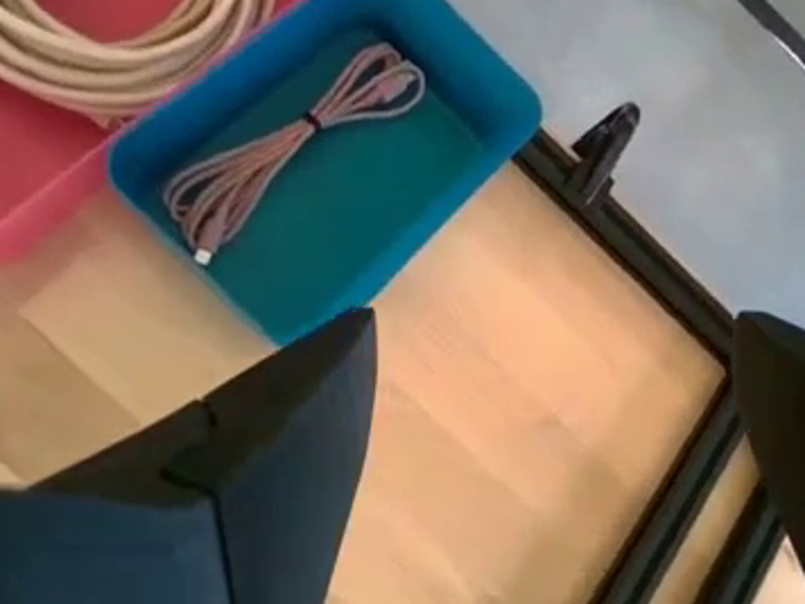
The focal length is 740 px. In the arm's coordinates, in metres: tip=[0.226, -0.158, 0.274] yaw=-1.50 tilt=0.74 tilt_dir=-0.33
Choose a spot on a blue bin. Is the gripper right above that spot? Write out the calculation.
Blue bin: at (378, 177)
Spot straight below the gripper: (320, 422)
Offset right in the picture: about 0.023 m
Offset up in the picture: about 0.134 m
Picture right, in the arm's axes = (cos(yaw), sin(yaw)) = (cos(-1.50), sin(-1.50)) = (0.071, -0.997)
Picture up, in the arm's axes = (-sin(yaw), cos(yaw)) = (0.997, 0.071)
Move = offset right * picture right + offset up * picture up = 0.023 * (0.071, -0.997) + 0.134 * (0.997, 0.071) = (0.135, -0.013) m
Target = tip + move = (0.226, -0.158) + (0.135, -0.013) = (0.361, -0.171) m
Distance to move = sqrt(0.135^2 + (-0.013)^2) = 0.136 m
Lined up (within 0.02 m)? 0.136 >= 0.02, so no
